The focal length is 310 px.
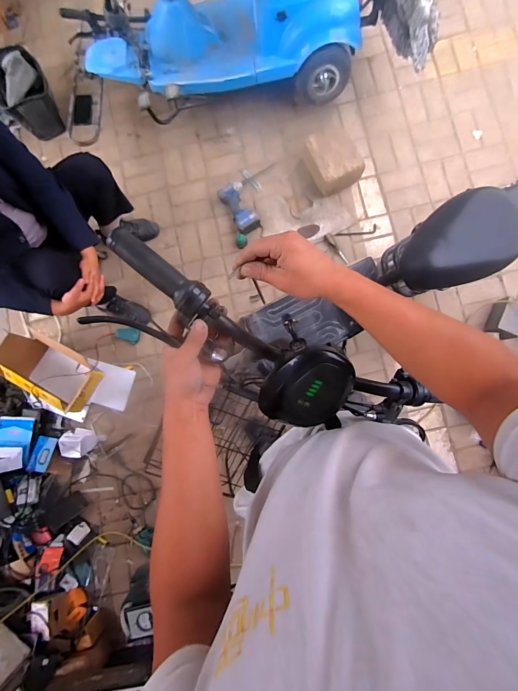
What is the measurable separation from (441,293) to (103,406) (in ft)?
5.304

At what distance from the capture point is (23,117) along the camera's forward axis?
4.659 feet

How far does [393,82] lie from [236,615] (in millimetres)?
1942

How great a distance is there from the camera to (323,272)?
0.357m

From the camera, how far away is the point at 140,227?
1.430 metres

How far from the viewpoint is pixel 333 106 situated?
1441mm

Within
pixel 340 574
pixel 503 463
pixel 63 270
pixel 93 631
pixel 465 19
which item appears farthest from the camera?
pixel 465 19

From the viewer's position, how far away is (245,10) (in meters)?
1.266

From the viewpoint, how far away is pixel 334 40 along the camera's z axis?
3.942 feet

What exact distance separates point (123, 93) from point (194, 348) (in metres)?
1.780

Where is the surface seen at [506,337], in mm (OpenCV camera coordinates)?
(971, -33, 1220)

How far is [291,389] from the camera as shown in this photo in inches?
17.40

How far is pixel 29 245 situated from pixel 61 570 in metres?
1.312

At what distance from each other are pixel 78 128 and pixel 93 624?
2.087 metres

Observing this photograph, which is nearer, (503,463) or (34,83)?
(503,463)

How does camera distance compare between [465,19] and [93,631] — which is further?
[465,19]

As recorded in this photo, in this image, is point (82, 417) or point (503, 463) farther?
point (82, 417)

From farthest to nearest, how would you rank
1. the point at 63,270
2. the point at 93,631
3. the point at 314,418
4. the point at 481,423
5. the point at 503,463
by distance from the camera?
1. the point at 93,631
2. the point at 63,270
3. the point at 314,418
4. the point at 481,423
5. the point at 503,463

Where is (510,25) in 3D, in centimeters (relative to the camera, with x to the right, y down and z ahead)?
(111.6, -142.0, 138.4)

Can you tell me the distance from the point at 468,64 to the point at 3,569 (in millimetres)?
2954

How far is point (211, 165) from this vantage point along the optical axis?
57.92 inches

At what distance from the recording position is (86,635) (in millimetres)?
1261

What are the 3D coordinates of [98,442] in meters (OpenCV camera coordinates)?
(-0.747, 0.452, 1.446)
